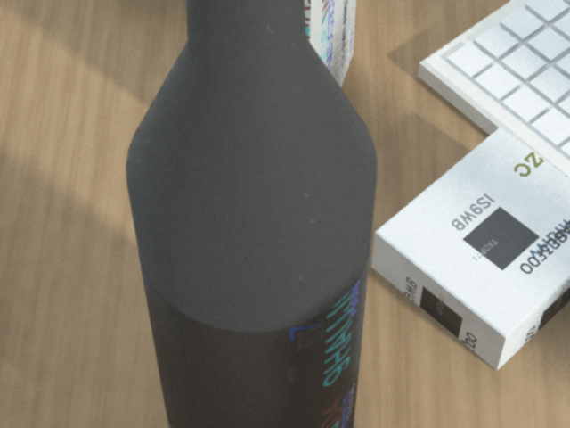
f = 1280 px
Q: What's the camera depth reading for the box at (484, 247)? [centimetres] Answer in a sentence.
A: The box at (484, 247) sits about 55.5 cm away.
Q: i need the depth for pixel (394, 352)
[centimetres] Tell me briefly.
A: Around 55.9 cm.
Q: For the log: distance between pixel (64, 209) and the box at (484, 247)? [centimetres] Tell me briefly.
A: About 19.8 cm apart.
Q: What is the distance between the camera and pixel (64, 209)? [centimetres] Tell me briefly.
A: Somewhere near 60.4 cm.
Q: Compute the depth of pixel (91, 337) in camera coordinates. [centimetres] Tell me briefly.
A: Depth: 56.4 cm.
